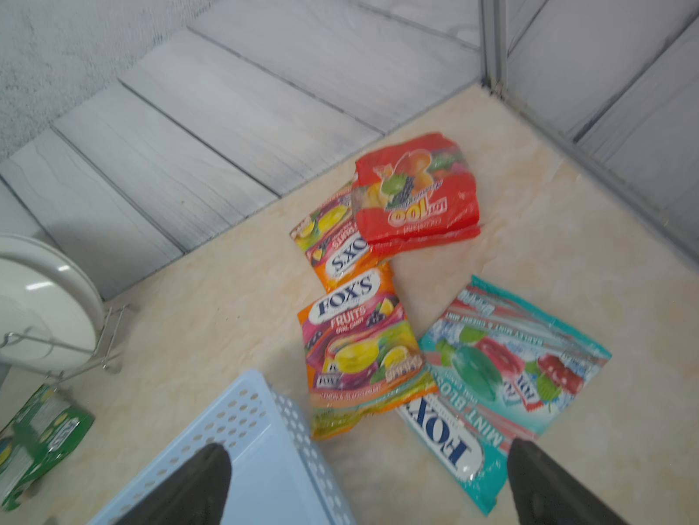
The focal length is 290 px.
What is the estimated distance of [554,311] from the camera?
267 millimetres

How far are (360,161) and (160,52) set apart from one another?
0.295 metres

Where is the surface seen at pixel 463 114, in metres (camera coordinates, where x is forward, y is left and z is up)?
(0.457, -0.179, 0.212)

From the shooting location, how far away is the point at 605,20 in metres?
0.294

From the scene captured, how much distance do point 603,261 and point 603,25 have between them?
0.229 metres

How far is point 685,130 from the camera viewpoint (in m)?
0.255

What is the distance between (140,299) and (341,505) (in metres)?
0.522

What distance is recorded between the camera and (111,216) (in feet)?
1.797

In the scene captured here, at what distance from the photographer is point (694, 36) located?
0.229 meters

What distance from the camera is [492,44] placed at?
1.495 feet

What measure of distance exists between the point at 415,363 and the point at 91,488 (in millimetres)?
461

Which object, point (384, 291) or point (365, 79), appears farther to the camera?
point (365, 79)

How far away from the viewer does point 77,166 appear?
491mm

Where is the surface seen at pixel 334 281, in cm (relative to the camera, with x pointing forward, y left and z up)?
(37.8, 1.8, -2.5)

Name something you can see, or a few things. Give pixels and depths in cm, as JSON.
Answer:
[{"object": "teal bag", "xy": [478, 363], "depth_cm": 25.6}]

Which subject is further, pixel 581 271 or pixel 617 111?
pixel 617 111

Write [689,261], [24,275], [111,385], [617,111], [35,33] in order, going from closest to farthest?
1. [689,261]
2. [617,111]
3. [35,33]
4. [24,275]
5. [111,385]

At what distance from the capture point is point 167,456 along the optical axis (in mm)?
282
